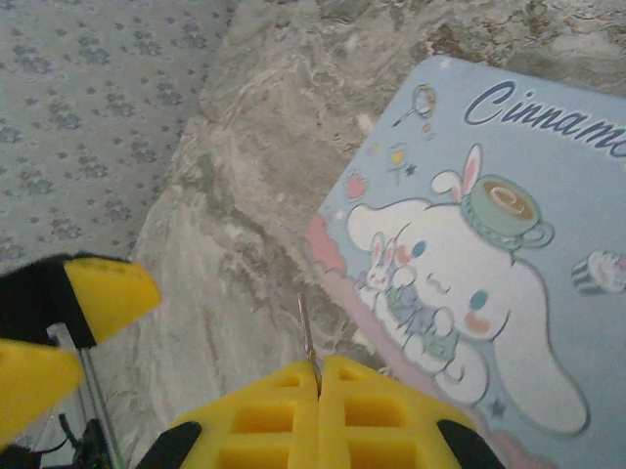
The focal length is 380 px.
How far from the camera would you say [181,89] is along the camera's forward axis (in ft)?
2.323

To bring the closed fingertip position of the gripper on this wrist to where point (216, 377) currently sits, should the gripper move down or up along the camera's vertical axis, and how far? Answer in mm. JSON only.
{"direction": "down", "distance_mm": 104}

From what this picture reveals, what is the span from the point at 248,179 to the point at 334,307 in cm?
21.6

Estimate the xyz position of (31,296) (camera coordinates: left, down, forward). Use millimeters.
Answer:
(173, 38, 232)

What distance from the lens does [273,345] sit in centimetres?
32.8

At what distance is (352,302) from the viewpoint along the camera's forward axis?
18.4cm

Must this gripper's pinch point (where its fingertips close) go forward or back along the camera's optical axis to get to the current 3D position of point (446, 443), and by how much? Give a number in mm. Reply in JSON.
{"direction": "back", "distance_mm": 36}

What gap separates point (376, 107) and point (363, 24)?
113 millimetres

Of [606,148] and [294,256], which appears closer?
[606,148]

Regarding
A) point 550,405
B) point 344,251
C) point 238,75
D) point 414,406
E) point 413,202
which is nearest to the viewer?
point 414,406

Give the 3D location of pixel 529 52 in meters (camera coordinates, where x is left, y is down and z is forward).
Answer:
(-0.137, -0.116, 0.240)

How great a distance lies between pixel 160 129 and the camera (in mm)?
703

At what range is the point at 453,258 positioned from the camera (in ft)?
0.504

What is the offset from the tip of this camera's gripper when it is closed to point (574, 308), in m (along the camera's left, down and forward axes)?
(-0.081, -0.012, 0.025)

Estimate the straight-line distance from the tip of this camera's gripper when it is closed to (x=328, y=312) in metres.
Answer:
0.203

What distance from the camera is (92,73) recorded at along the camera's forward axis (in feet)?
2.030

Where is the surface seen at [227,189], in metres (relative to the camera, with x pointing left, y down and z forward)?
(0.108, -0.057, 0.477)

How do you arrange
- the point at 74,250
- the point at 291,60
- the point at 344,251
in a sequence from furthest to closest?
the point at 74,250 > the point at 291,60 > the point at 344,251

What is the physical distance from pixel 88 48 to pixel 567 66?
0.671 meters

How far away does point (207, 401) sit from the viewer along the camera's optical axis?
370 millimetres

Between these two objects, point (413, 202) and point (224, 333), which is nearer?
point (413, 202)

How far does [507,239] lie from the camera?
140mm

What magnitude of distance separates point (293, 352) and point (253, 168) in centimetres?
22.7

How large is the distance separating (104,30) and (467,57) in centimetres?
60.0

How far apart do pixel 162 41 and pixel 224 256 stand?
18.39 inches

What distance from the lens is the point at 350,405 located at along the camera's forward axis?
7.1 cm

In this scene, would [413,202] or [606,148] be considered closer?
[606,148]
